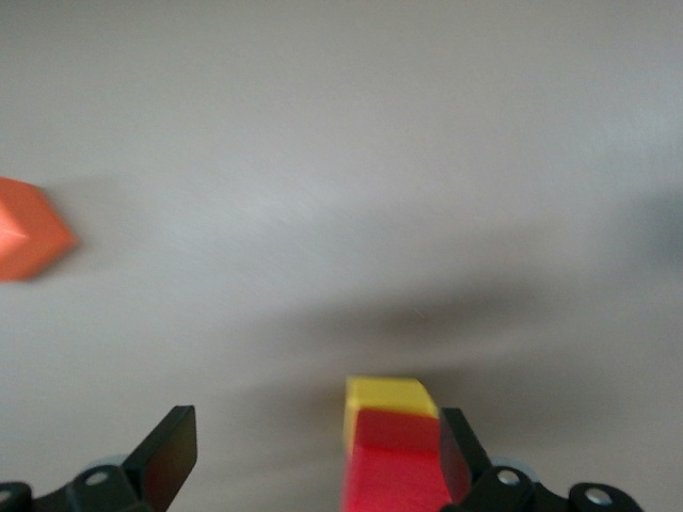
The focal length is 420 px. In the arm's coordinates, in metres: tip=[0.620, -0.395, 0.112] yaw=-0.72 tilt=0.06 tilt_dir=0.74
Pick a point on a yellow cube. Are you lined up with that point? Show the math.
Yellow cube: at (390, 394)
Where the gripper would land: (328, 347)
Error right in the picture: about 0.038 m
Error up in the picture: about -0.024 m
Picture right, in the arm's axes = (cos(yaw), sin(yaw)) = (cos(-0.72), sin(-0.72)) = (0.752, -0.659)
Picture up, in the arm's axes = (-sin(yaw), cos(yaw)) = (0.659, 0.752)
Move = error right * picture right + error up * picture up = 0.038 * (0.752, -0.659) + (-0.024) * (0.659, 0.752) = (0.013, -0.043) m
Goal = tip + move = (0.620, -0.395) + (0.013, -0.043) = (0.633, -0.438) m
Length of the move = sqrt(0.013^2 + (-0.043)^2) = 0.045 m
Lined up (within 0.02 m)? 0.045 >= 0.02, so no
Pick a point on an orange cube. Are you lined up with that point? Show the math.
Orange cube: at (29, 228)
Where the gripper would land: (328, 347)
Error right in the picture: about -0.176 m
Error up in the picture: about 0.082 m
Picture right, in the arm's axes = (cos(yaw), sin(yaw)) = (cos(-0.72), sin(-0.72)) = (0.752, -0.659)
Picture up, in the arm's axes = (-sin(yaw), cos(yaw)) = (0.659, 0.752)
Move = error right * picture right + error up * picture up = -0.176 * (0.752, -0.659) + 0.082 * (0.659, 0.752) = (-0.078, 0.178) m
Goal = tip + move = (0.620, -0.395) + (-0.078, 0.178) = (0.542, -0.217) m
Length of the move = sqrt((-0.078)^2 + 0.178^2) = 0.194 m
Lined up (within 0.02 m)? 0.194 >= 0.02, so no
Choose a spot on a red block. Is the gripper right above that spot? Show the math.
Red block: at (394, 469)
Where the gripper would land: (328, 347)
Error right in the picture: about 0.033 m
Error up in the picture: about -0.038 m
Picture right, in the arm's axes = (cos(yaw), sin(yaw)) = (cos(-0.72), sin(-0.72)) = (0.752, -0.659)
Picture up, in the arm's axes = (-sin(yaw), cos(yaw)) = (0.659, 0.752)
Move = error right * picture right + error up * picture up = 0.033 * (0.752, -0.659) + (-0.038) * (0.659, 0.752) = (0.000, -0.050) m
Goal = tip + move = (0.620, -0.395) + (0.000, -0.050) = (0.620, -0.445) m
Length of the move = sqrt(0.000^2 + (-0.050)^2) = 0.050 m
Lined up (within 0.02 m)? 0.050 >= 0.02, so no
